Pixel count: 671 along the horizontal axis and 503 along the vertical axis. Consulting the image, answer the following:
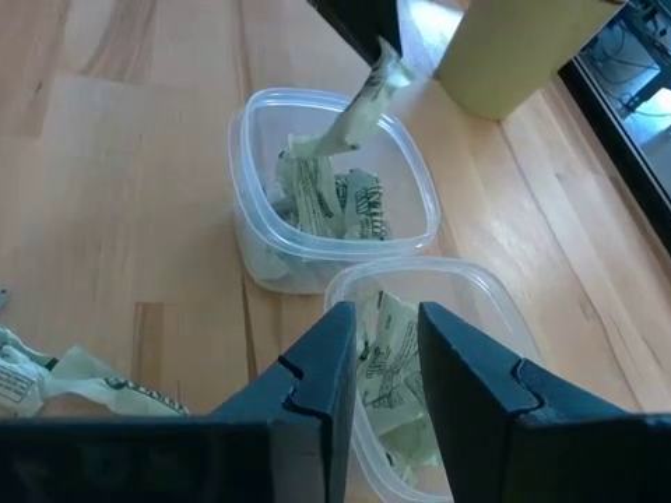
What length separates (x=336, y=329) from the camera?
0.290ft

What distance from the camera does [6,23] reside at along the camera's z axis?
0.774ft

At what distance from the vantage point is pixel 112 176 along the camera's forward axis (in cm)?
21.2

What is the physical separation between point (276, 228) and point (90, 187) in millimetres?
100

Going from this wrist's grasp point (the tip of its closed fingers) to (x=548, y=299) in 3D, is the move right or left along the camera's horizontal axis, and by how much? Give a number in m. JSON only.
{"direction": "right", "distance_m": 0.119}

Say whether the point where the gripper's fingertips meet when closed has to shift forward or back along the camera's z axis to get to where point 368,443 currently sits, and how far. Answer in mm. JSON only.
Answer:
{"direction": "forward", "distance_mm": 25}

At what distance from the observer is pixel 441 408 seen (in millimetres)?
89

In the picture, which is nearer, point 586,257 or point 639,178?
point 586,257

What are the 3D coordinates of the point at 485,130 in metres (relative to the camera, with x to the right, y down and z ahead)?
(0.121, -0.097, 0.361)

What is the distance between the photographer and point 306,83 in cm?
30.5

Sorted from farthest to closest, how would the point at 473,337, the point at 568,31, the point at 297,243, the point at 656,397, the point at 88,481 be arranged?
the point at 568,31 > the point at 656,397 > the point at 297,243 > the point at 473,337 > the point at 88,481

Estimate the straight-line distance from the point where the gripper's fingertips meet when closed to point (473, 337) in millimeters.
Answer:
26

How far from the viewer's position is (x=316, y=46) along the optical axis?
332 mm

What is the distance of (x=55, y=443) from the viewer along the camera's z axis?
1.37 inches

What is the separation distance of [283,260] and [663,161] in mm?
2947

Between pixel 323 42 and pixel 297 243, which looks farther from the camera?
pixel 323 42

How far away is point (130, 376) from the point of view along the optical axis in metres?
0.170

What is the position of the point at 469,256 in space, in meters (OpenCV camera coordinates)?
(0.081, 0.003, 0.274)

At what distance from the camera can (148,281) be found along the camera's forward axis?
0.628ft

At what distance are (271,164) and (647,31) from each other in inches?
139.23

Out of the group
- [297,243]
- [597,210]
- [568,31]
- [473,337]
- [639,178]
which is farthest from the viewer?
[639,178]

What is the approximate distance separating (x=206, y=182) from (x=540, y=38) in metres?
0.249

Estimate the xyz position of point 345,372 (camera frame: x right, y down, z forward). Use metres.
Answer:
(0.002, 0.019, 0.074)

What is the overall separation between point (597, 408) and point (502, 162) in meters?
0.313

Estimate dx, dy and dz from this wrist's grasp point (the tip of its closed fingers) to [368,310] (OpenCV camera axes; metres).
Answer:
(-0.003, 0.002, 0.048)

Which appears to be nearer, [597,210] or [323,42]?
[323,42]

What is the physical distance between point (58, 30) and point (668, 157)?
3.075m
